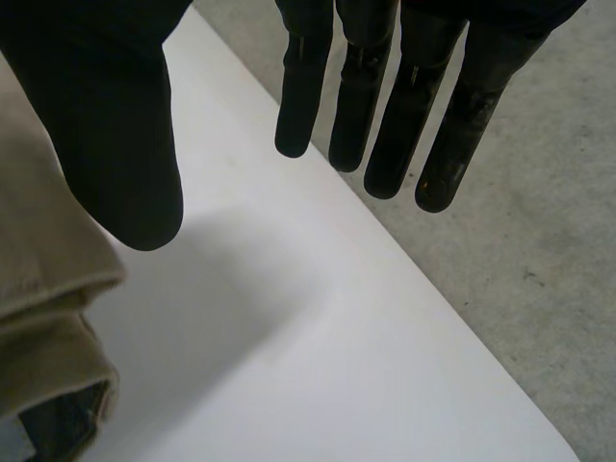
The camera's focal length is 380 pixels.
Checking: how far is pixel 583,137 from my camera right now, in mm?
Estimated at 442 millimetres.
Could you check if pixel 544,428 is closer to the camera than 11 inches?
no
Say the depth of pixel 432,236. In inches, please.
The depth is 20.9 inches.
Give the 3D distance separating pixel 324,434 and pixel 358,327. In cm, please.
About 11.0 centimetres apart.
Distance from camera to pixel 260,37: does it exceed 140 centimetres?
no
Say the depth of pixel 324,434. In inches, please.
The depth is 8.0 inches.
